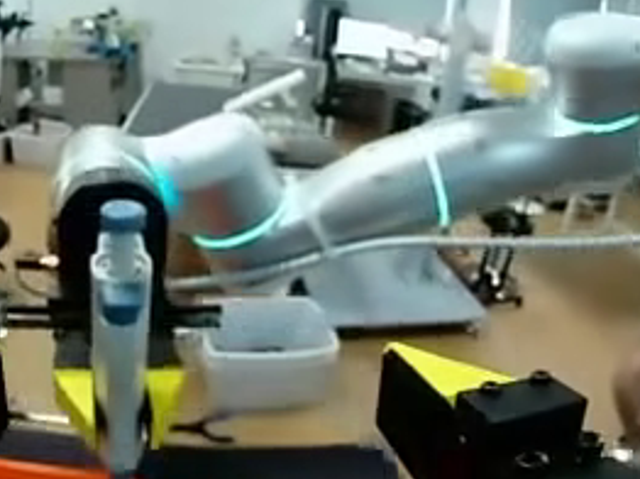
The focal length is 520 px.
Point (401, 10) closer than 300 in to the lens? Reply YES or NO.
YES
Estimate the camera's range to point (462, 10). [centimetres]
Maybe 199.7 cm.
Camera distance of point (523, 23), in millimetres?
Depth: 5209 mm.
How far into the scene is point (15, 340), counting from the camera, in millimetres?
Point (15, 340) sits about 1650 mm away.
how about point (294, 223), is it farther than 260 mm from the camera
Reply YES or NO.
YES
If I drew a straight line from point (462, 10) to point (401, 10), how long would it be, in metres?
Close to 3.327 m.
